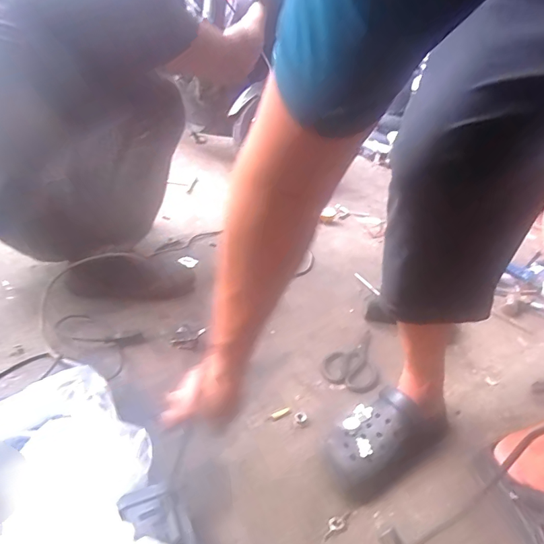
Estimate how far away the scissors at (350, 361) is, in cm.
82.2
